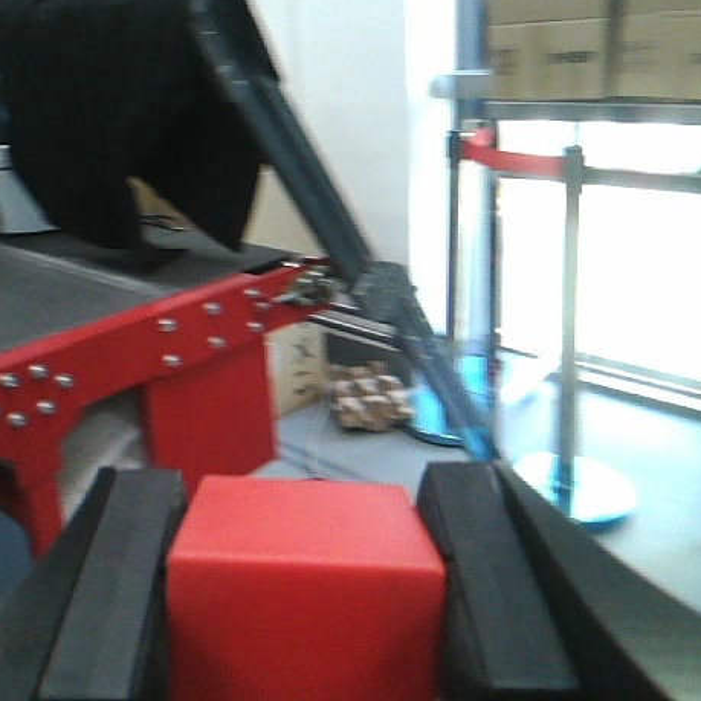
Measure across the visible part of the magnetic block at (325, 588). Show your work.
True size ≈ 3.2 cm
Opposite edges: (168, 588), (443, 588)
Size in the image = 443 - 168 = 275 px
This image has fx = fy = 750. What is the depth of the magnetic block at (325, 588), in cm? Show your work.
Distance from the camera = focal length * true size / size in the image = 750 * 3.2 / 275 = 8.7 cm
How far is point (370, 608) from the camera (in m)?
0.088
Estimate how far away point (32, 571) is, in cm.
9.0
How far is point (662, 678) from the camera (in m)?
0.063
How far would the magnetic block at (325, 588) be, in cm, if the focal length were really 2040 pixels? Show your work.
Distance from the camera = focal length * true size / size in the image = 2040 * 3.2 / 275 = 23.7 cm
